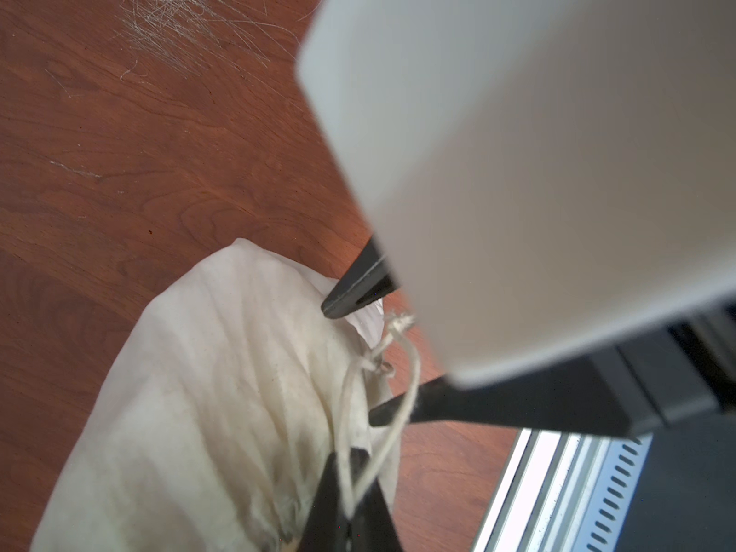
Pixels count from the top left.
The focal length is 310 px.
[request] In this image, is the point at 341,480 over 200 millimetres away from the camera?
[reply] No.
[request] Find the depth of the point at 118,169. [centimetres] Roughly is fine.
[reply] I'd say 31 centimetres.
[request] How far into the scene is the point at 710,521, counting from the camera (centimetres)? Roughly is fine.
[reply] The depth is 34 centimetres.
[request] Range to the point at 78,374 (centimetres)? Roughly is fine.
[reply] Depth: 28 centimetres.
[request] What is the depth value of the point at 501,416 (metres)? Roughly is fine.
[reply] Roughly 0.09 metres.
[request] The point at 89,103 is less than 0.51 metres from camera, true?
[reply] Yes.
